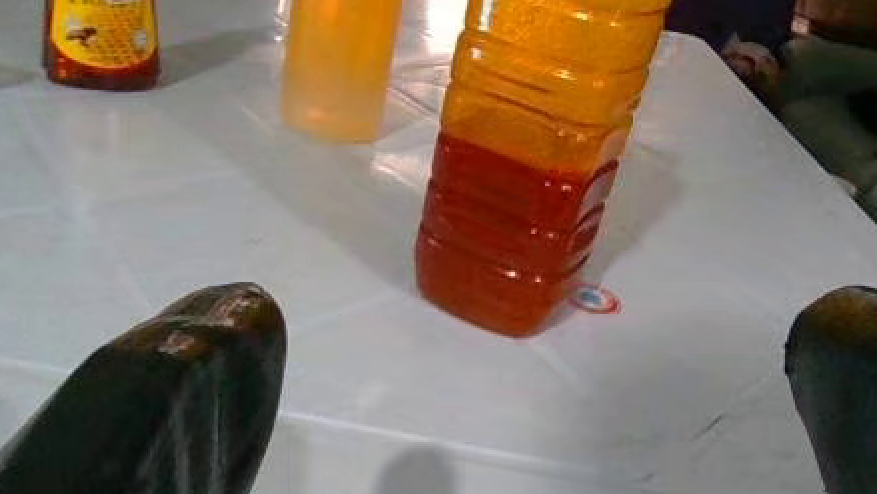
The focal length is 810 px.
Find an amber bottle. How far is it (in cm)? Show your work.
Pixel: (570, 61)
Edge pixels: (457, 36), (646, 78)
Apparent size = sqrt((646 - 457)^2 + (78 - 36)^2) = 194 px
Physical size ≈ 6.0 cm
Depth = focal length * physical size / apparent size = 810 * 6.0 / 194 = 25.1 cm
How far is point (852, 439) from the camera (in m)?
0.09
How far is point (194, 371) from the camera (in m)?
0.07
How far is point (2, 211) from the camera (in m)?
0.29
